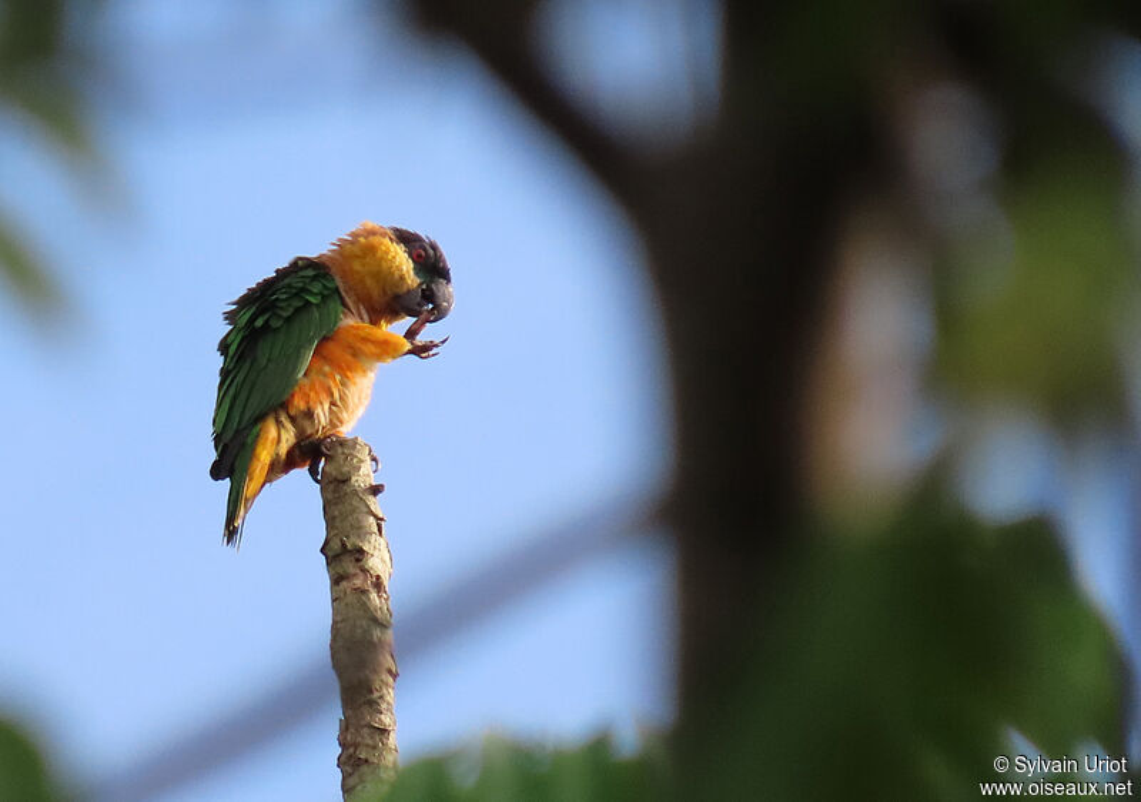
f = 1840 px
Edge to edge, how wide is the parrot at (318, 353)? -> 0.095 m
